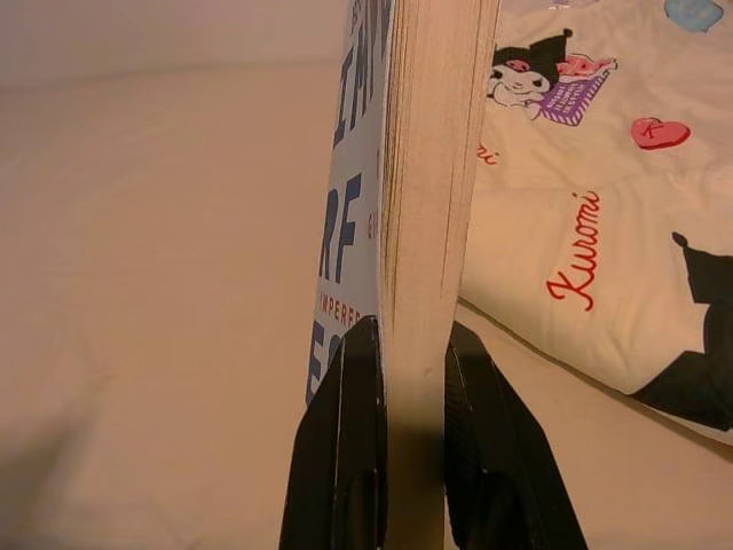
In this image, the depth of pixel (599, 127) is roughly 686 millimetres.
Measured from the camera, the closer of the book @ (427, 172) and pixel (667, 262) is the book @ (427, 172).
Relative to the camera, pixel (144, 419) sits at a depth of 453 millimetres.
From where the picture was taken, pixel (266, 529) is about 392 millimetres away.
